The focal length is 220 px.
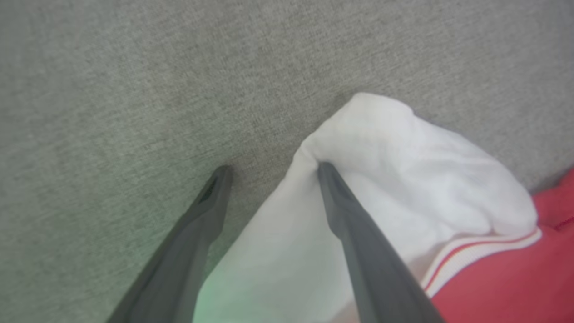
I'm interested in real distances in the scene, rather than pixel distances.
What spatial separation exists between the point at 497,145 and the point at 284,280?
123mm

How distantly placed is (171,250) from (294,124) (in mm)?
65

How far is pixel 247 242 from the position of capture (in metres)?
0.102

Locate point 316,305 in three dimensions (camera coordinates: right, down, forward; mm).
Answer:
(14, 67, 105)

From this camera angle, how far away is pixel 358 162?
103mm

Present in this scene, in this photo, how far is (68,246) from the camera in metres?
0.094

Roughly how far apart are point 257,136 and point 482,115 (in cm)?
10.9

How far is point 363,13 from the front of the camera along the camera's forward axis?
0.096m

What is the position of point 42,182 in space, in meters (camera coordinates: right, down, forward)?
(-0.106, 0.009, 0.091)

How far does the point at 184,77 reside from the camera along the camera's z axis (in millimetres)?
93

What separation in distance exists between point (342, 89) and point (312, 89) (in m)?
0.013

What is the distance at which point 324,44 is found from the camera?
0.315 feet

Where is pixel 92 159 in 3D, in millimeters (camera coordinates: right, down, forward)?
(-83, -1, 92)

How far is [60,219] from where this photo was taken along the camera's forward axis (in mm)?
93

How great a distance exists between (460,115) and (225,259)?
12.9cm

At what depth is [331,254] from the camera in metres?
0.105

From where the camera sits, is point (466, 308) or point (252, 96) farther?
point (466, 308)

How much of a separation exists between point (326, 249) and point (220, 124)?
74mm

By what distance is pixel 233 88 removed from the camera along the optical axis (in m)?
0.094

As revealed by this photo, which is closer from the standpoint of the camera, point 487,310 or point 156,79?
point 156,79
